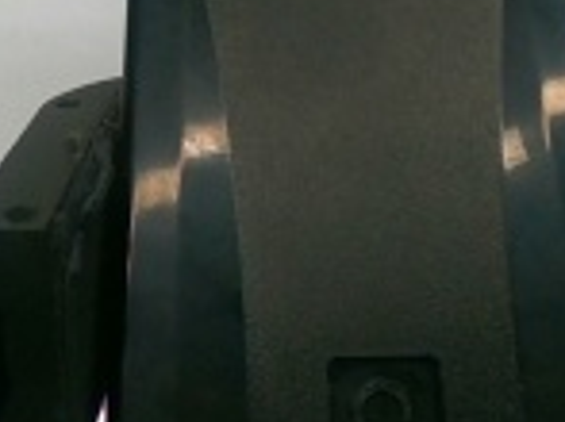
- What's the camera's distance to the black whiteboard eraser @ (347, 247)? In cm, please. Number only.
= 7.6
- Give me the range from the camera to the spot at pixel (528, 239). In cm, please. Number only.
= 7.8
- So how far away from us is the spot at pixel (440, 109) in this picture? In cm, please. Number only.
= 8.2
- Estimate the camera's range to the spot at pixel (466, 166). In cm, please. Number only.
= 8.0
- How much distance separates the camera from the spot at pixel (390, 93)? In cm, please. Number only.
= 8.2
